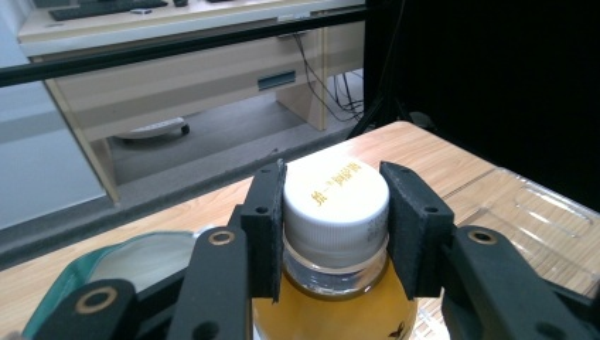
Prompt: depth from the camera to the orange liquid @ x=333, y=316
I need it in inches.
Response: 3.1

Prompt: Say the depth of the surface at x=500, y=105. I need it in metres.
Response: 1.277

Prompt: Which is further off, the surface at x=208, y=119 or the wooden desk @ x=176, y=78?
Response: surface at x=208, y=119

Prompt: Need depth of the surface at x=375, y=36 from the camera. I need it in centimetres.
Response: 139.1

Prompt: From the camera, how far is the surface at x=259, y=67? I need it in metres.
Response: 1.483

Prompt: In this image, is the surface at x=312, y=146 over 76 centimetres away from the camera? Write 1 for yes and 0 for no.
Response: 1

